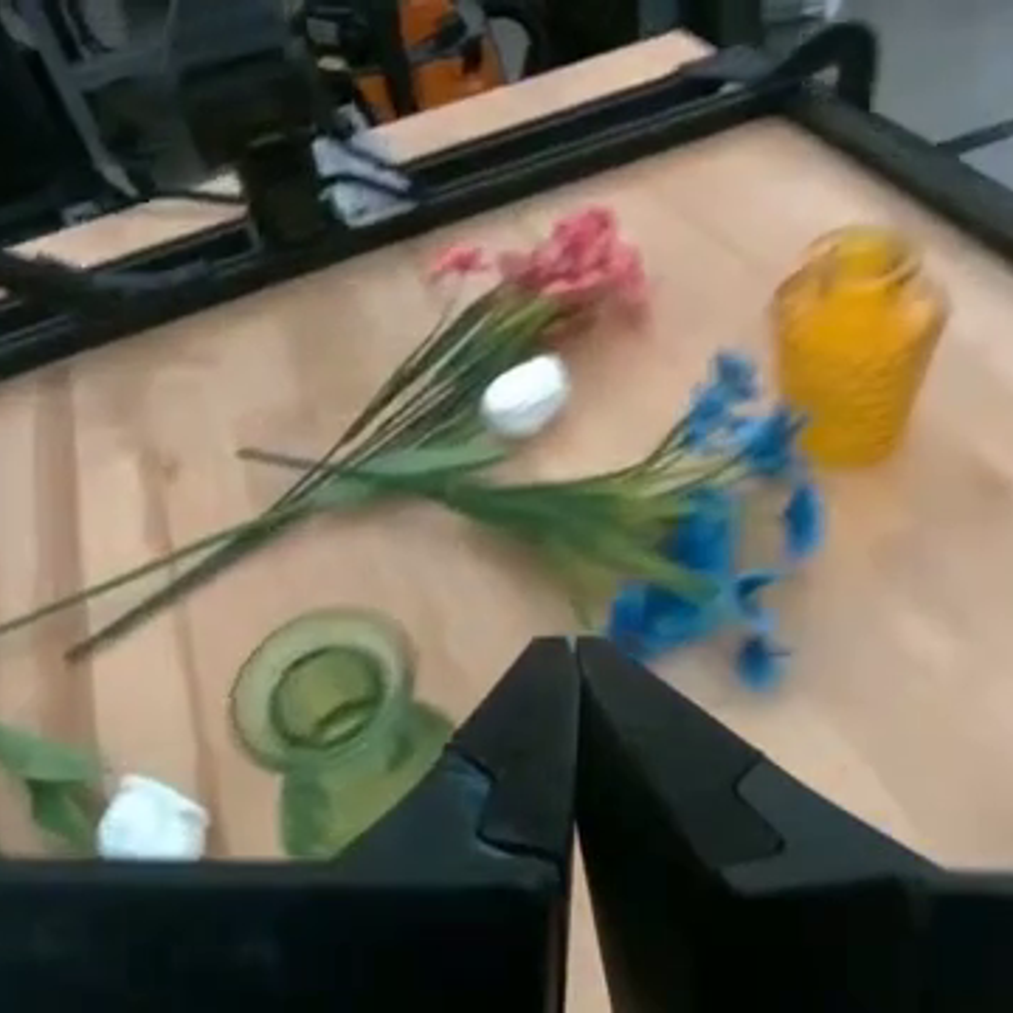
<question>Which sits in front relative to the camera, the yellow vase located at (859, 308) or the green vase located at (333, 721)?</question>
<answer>the green vase</answer>
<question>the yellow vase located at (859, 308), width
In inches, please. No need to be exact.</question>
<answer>3 inches</answer>
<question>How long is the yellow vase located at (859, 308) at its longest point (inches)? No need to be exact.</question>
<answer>4 inches</answer>
